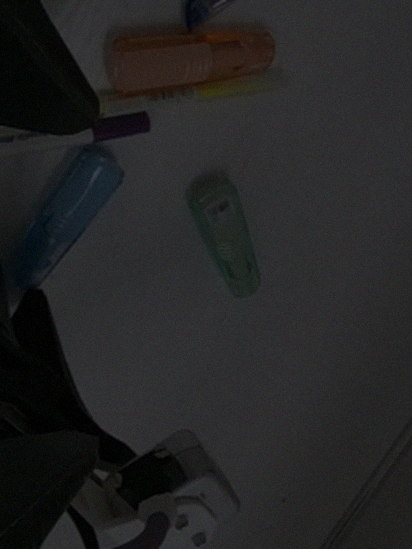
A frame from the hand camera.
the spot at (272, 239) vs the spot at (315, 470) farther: The spot at (315, 470)
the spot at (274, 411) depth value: 54.2 cm
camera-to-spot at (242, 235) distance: 41.9 cm
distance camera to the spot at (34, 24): 10.6 cm
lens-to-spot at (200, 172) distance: 39.8 cm
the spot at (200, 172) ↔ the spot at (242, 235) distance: 4.6 cm
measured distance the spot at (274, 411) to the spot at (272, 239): 15.7 cm
